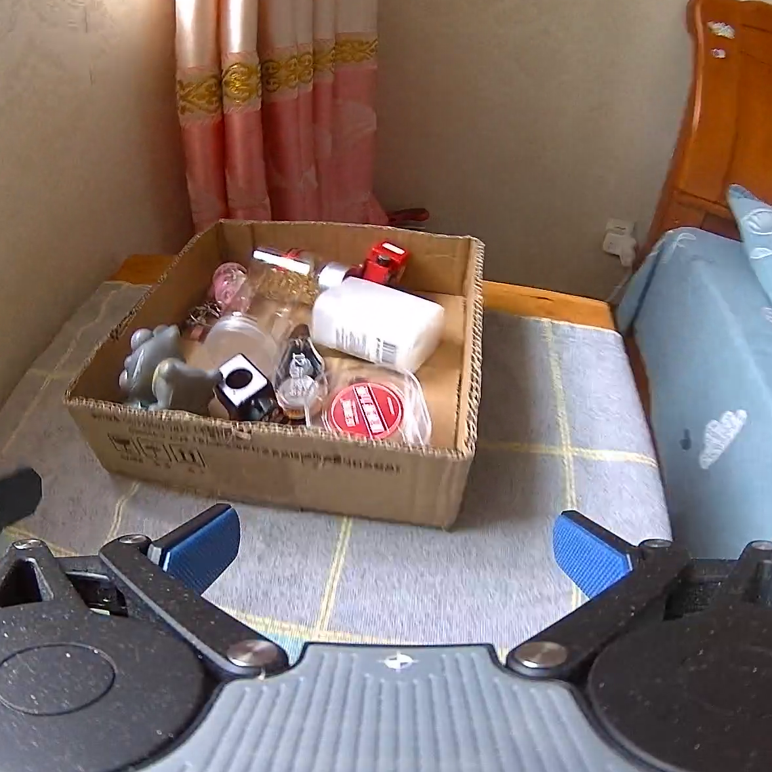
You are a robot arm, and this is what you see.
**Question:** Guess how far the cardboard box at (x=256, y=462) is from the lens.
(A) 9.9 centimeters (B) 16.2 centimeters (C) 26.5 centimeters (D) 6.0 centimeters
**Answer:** (C)

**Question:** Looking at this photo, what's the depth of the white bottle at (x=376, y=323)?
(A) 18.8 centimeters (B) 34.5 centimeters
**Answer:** (B)

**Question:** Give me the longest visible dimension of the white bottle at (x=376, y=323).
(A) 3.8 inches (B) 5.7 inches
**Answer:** (A)

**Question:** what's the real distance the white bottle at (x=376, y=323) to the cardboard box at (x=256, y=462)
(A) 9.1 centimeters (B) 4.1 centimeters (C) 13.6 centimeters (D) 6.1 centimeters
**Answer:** (C)

